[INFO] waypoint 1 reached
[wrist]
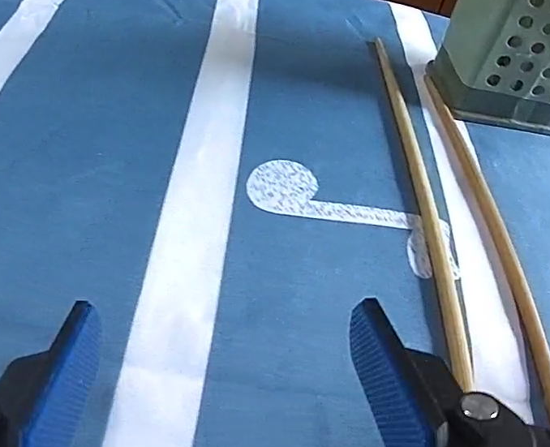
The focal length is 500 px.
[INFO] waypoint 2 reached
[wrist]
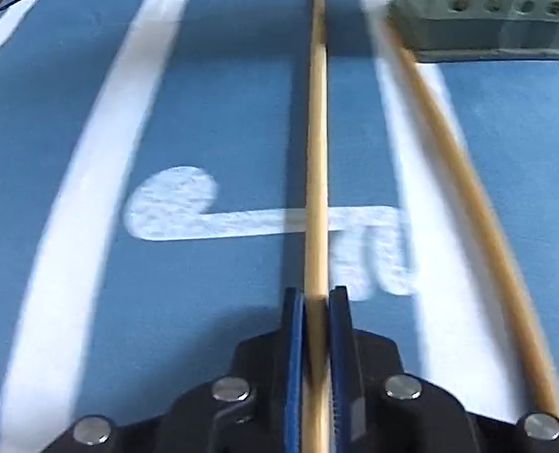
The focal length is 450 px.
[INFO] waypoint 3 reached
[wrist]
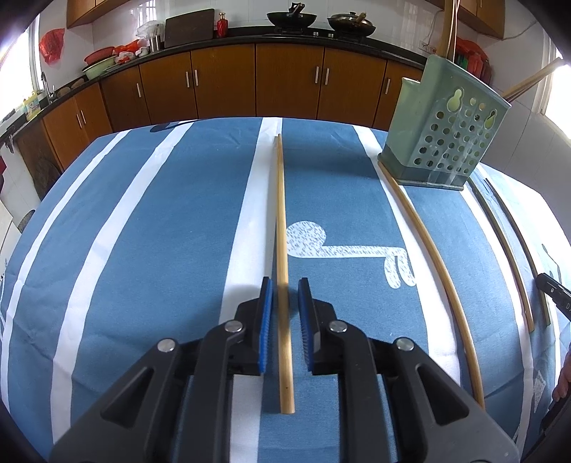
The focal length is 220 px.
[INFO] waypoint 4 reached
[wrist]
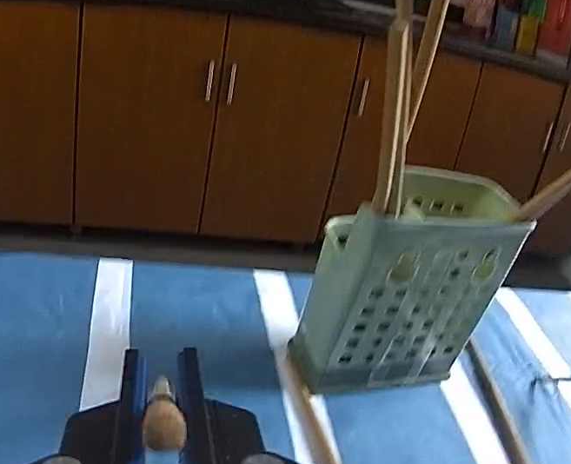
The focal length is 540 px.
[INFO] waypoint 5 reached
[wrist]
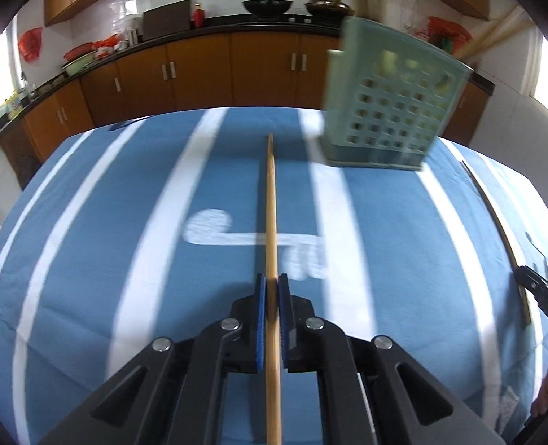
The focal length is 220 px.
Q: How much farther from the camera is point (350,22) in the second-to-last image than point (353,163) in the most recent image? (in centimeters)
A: 116.4 centimeters.
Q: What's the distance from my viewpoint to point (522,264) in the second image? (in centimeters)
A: ~13.3 centimeters.
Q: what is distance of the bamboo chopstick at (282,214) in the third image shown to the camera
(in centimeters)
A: ~16.3 centimeters.
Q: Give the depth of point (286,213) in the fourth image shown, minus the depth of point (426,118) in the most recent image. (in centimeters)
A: 147.2 centimeters.
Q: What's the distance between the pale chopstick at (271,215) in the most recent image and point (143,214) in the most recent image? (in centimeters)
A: ~10.6 centimeters.
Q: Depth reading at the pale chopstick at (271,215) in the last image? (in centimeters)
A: ~15.5 centimeters.
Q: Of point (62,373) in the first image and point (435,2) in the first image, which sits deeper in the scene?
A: Point (435,2) in the first image.
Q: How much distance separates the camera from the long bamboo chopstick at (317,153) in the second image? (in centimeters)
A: ~15.9 centimeters.
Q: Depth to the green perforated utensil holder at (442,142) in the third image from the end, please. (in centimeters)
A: ~16.5 centimeters.
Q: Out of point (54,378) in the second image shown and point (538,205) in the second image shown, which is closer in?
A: Point (54,378) in the second image shown.
